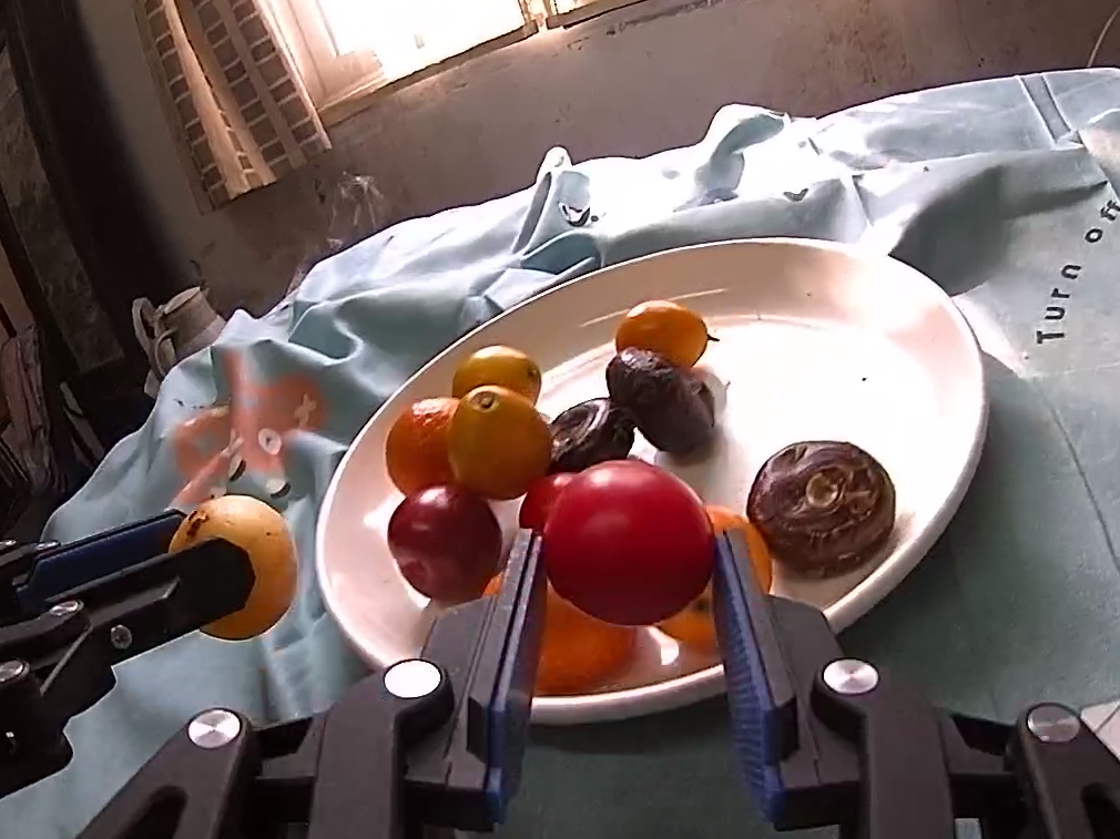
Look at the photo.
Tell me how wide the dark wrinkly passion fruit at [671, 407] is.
2.6 centimetres
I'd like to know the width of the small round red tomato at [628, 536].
2.9 centimetres
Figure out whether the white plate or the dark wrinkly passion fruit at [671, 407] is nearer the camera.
the dark wrinkly passion fruit
